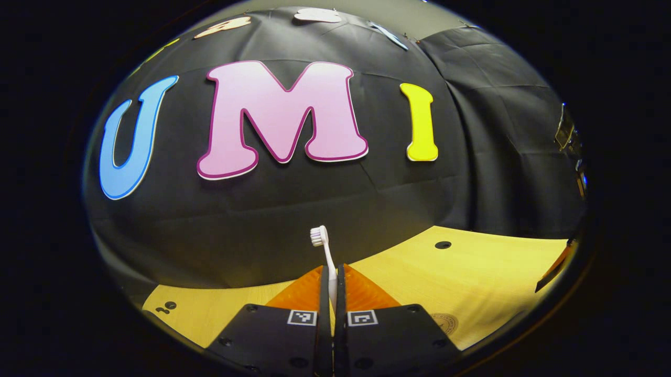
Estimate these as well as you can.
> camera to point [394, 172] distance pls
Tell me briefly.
Close to 441 millimeters.
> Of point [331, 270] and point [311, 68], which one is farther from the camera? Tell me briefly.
Point [311, 68] lies farther out.
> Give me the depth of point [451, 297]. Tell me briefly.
Roughly 198 millimeters.
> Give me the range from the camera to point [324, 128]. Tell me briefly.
341 millimeters from the camera.
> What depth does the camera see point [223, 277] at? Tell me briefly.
Close to 286 millimeters.
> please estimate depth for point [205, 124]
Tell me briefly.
228 millimeters from the camera.
